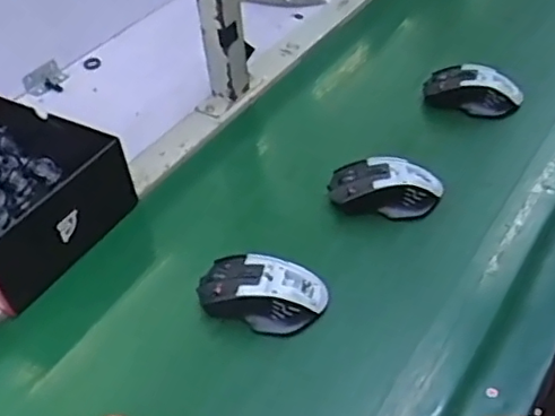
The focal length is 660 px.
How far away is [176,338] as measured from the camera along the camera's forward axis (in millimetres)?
596

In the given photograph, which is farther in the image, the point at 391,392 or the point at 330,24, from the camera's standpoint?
the point at 330,24

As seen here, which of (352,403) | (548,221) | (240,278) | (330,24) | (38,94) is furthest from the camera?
(330,24)

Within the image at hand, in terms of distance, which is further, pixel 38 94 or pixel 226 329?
pixel 38 94

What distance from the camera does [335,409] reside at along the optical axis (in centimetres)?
54.2

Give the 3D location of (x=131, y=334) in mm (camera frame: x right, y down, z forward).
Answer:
(-132, 114, 597)

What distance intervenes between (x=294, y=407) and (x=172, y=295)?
159 millimetres

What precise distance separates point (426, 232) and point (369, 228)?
0.194ft

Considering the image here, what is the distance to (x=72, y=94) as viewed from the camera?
918 mm

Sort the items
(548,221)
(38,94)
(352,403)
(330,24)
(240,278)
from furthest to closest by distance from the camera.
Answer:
(330,24) > (38,94) > (548,221) > (240,278) > (352,403)

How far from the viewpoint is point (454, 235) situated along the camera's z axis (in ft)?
2.19

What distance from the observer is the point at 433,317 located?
1.987 feet

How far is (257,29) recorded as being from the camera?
1.02 metres

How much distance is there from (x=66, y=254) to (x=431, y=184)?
382 millimetres

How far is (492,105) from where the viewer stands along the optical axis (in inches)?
31.29

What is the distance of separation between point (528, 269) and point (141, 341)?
14.67 inches

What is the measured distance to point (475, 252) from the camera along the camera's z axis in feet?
2.15

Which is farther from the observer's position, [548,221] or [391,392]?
[548,221]

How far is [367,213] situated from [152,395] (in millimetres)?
278

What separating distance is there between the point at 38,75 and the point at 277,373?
1.949 ft

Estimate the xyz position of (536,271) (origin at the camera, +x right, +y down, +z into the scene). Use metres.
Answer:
(0.249, 0.061, 0.635)

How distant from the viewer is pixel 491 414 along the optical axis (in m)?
0.52

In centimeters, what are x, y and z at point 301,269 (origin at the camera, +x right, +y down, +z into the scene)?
(2.2, 5.7, 61.5)
